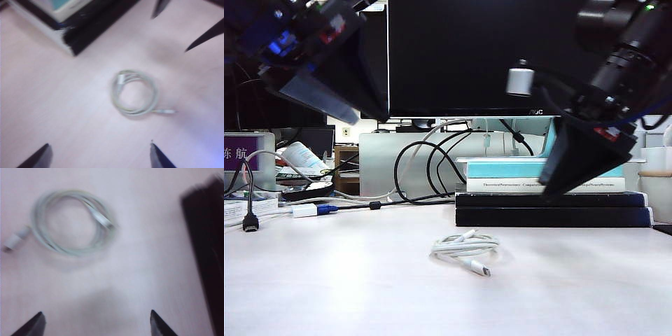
The left-right offset of the coil at [134, 92] with respect to the end effector is 0.04 m right.
The forward offset of the coil at [134, 92] from the gripper's fingertips along the gripper's pointing direction is 0.16 m.
